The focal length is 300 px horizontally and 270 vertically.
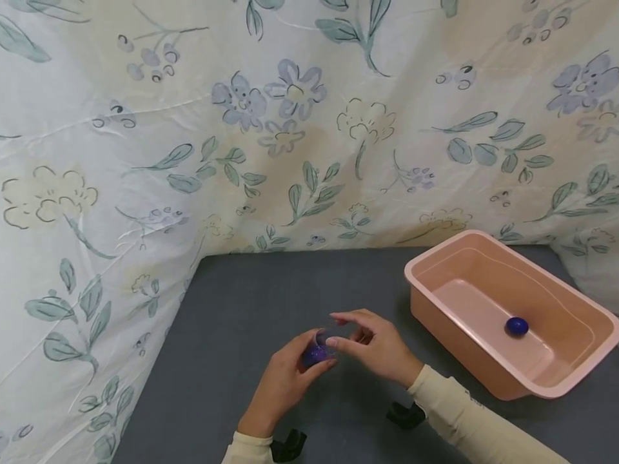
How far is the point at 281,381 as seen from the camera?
44.6 centimetres

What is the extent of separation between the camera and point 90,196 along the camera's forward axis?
519 mm

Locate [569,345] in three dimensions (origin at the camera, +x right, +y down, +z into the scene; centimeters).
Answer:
(51.9, 25.2, 55.8)

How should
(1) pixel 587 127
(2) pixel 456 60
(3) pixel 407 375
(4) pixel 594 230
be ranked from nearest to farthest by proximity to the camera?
(3) pixel 407 375 → (2) pixel 456 60 → (1) pixel 587 127 → (4) pixel 594 230

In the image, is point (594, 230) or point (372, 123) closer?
point (372, 123)

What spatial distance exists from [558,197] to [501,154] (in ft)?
0.733

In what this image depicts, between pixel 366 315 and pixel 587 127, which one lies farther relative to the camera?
pixel 587 127

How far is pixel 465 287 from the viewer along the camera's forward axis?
2.352 feet

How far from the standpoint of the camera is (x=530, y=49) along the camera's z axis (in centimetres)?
43.4

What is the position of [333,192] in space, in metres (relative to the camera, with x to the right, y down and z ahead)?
(0.054, -0.099, 0.681)

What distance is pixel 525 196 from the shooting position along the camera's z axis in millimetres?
658

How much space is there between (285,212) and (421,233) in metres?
0.358

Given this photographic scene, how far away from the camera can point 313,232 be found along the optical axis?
819 millimetres

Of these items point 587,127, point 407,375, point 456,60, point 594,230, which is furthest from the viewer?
point 594,230

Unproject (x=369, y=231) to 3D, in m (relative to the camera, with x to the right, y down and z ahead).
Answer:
(0.162, -0.002, 0.798)

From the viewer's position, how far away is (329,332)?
1.673 ft

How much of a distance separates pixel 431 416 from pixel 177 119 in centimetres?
62.9

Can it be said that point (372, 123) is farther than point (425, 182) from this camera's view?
No

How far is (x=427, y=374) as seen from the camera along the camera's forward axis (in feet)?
1.318

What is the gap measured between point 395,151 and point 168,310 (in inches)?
26.35

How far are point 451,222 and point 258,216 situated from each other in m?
0.494

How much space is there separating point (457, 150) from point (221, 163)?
19.16 inches

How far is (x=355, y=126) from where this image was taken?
545mm
